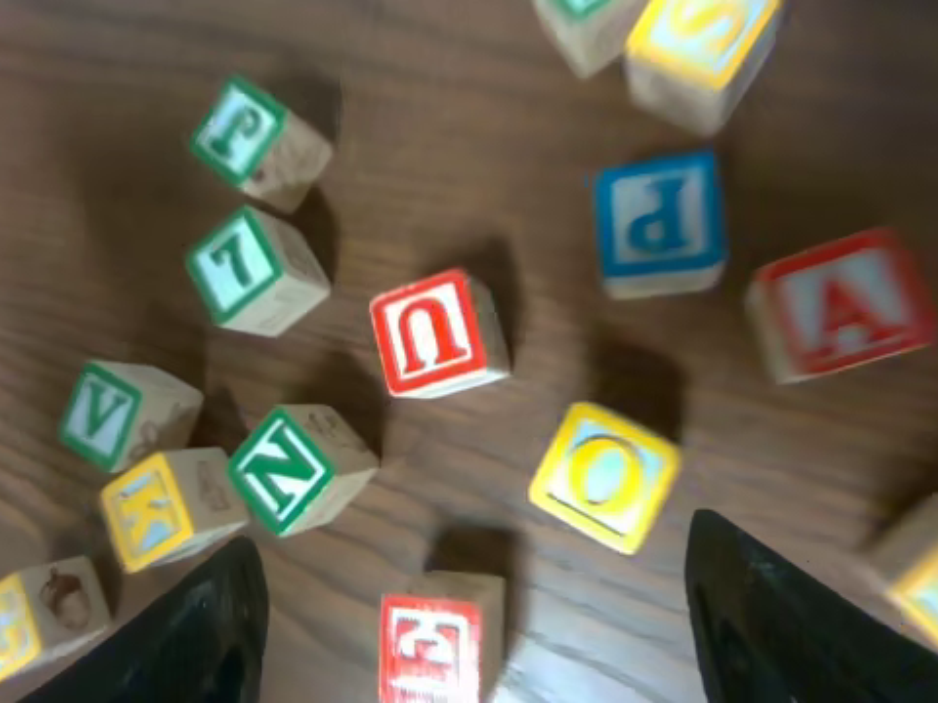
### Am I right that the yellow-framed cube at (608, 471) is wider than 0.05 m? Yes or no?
no

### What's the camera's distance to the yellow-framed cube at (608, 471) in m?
0.160

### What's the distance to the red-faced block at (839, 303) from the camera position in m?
0.148

